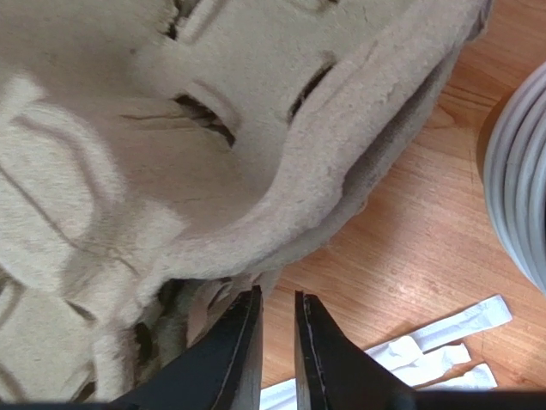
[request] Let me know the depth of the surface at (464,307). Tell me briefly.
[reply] 28.2 centimeters, roughly.
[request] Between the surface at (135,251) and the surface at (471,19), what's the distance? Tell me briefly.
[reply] Roughly 7.4 centimeters.
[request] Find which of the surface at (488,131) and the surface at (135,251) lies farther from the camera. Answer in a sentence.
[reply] It would be the surface at (488,131).
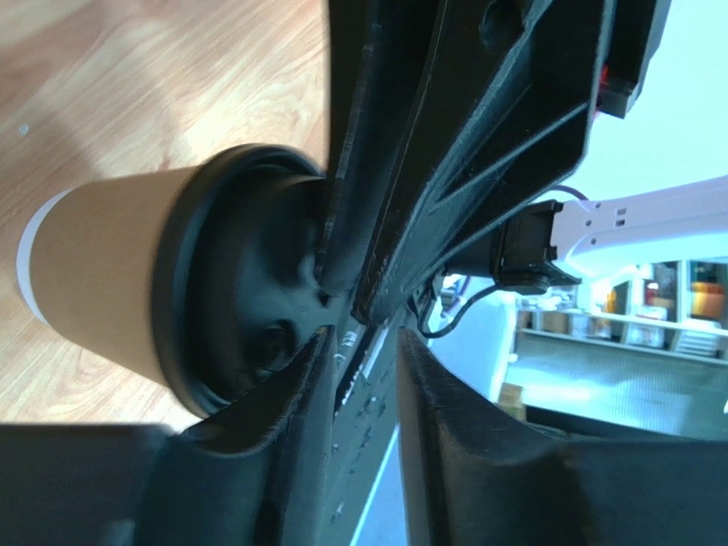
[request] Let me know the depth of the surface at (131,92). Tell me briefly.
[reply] 20.5 centimeters, roughly.
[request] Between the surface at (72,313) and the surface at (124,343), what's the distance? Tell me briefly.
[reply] Roughly 3.2 centimeters.
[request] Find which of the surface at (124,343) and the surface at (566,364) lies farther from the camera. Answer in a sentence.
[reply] It would be the surface at (566,364).
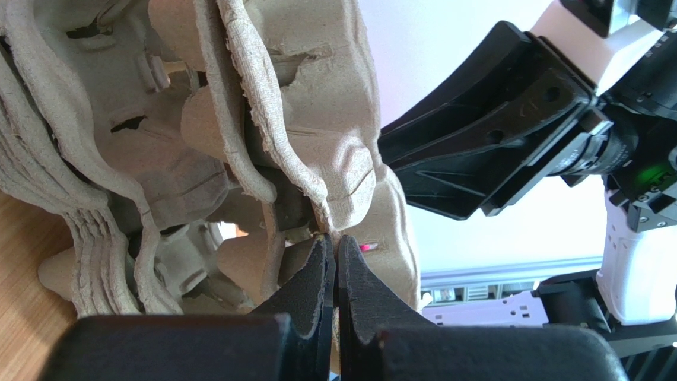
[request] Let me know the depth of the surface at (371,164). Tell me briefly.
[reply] 16.3 centimeters, roughly.
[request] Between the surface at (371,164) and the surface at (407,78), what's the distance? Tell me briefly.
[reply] Roughly 49.6 centimeters.
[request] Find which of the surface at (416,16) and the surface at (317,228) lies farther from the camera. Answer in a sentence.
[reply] It would be the surface at (416,16).
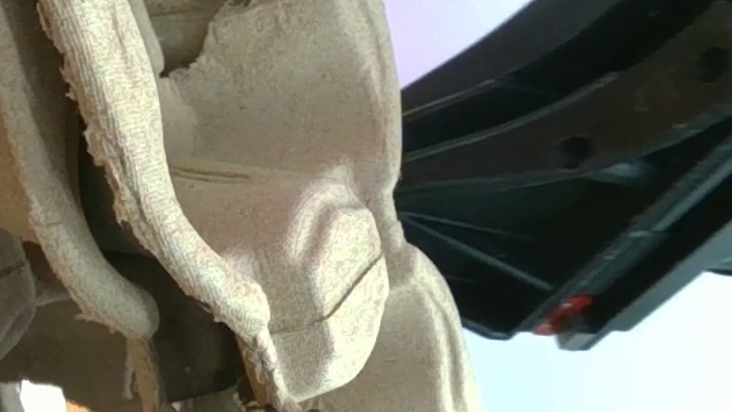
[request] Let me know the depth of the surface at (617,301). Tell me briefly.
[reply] 23.8 centimeters, roughly.
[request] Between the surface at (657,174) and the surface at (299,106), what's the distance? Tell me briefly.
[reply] Roughly 8.8 centimeters.
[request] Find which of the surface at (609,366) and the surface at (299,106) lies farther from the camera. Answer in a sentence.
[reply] It would be the surface at (609,366).
